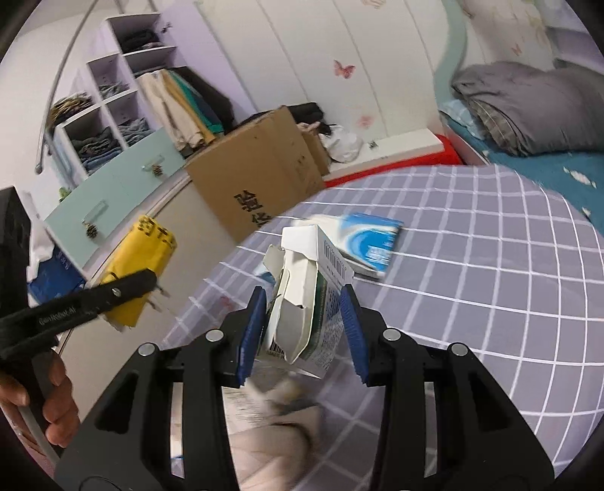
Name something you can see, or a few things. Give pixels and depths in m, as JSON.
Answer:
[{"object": "flattened blue-and-white box", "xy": [370, 242], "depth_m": 0.212}, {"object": "torn white carton", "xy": [302, 317], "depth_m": 0.102}]

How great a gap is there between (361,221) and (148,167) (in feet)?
3.292

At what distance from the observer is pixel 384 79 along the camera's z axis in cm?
107.3

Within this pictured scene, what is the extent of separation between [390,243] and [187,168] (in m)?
0.956

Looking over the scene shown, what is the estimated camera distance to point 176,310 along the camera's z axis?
781 mm

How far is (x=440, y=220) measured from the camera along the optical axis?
0.728ft

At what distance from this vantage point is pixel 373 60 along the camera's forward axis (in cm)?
100.9

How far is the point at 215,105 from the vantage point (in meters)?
1.079

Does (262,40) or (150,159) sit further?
(262,40)

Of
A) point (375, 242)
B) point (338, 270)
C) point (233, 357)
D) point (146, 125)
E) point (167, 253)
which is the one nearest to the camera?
point (233, 357)

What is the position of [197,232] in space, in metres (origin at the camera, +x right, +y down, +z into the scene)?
(-0.472, -0.001, 0.967)

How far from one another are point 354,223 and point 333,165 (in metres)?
1.095

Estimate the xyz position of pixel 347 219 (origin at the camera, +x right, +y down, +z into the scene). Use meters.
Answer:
(0.047, -0.014, 0.246)

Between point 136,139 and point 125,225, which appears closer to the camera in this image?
point 125,225

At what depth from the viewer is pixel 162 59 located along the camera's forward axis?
39.97 inches

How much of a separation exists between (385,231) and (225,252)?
39.32 inches

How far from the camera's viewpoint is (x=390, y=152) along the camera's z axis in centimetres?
110.4

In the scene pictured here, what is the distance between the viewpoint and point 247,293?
0.272 meters
